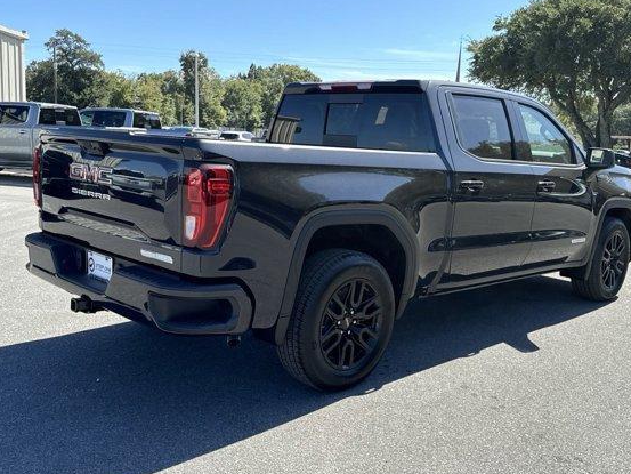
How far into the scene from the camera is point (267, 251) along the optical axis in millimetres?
3282

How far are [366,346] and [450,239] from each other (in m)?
0.97

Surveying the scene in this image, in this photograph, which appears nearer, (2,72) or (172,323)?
(172,323)

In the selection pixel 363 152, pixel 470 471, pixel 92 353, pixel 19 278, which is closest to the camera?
pixel 470 471

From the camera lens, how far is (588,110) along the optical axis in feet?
98.0

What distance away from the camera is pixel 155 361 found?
426cm

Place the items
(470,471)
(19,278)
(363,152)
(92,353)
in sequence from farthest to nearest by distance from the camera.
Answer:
1. (19,278)
2. (92,353)
3. (363,152)
4. (470,471)

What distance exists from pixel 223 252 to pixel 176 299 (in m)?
0.32

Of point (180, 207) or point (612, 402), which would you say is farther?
point (612, 402)

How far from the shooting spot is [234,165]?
10.2 ft

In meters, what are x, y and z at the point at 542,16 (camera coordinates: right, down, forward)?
(8.41, -8.16, 23.17)

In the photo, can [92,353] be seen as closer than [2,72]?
Yes

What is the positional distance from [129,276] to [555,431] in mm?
2451

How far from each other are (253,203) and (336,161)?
0.61 meters

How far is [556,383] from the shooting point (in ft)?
13.6

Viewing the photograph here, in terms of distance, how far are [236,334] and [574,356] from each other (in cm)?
272

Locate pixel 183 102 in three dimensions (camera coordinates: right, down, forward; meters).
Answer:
(-16.64, -16.95, 79.41)

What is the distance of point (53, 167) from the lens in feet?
13.4

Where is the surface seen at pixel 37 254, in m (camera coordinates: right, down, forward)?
(-1.77, 0.11, 4.05)

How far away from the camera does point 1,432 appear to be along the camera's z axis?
3.22 meters

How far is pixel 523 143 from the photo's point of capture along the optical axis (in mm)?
4977

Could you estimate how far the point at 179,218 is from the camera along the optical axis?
3.13 metres

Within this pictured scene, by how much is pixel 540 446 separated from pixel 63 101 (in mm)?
67390
